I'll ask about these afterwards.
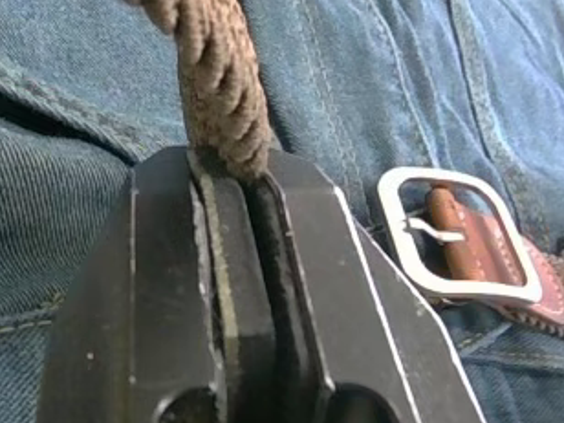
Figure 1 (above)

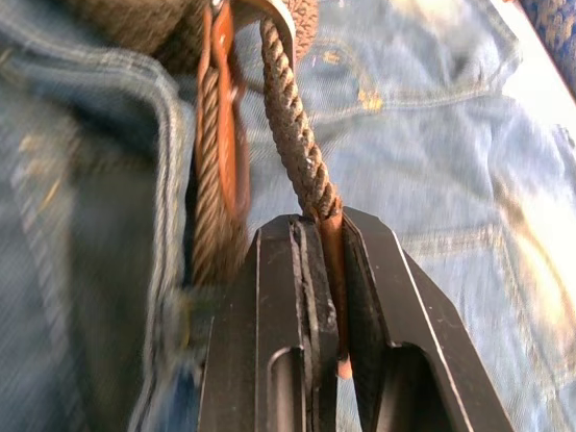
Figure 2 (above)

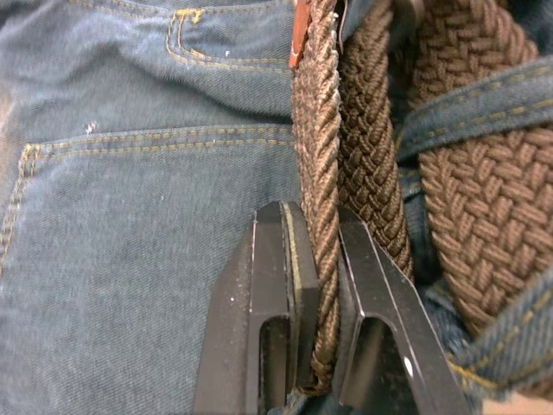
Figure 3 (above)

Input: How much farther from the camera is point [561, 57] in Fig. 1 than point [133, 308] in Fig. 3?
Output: 0.236 m
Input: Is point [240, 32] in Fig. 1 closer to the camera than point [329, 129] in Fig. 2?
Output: Yep
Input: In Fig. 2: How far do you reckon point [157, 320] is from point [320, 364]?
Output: ~0.047 m
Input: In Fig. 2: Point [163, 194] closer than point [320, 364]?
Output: Nope
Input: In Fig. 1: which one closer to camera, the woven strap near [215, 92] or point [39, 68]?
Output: The woven strap near [215, 92]
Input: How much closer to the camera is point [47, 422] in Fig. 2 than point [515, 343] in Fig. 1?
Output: 0.136 m
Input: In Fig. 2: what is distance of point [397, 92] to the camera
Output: ~0.244 m
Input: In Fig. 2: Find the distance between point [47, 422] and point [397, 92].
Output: ~0.226 m
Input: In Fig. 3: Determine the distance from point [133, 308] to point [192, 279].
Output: ~0.025 m
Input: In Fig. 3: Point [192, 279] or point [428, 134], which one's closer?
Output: Point [428, 134]
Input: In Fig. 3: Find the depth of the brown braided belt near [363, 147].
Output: ~0.093 m
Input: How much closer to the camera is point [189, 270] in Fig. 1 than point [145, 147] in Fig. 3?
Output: 0.090 m
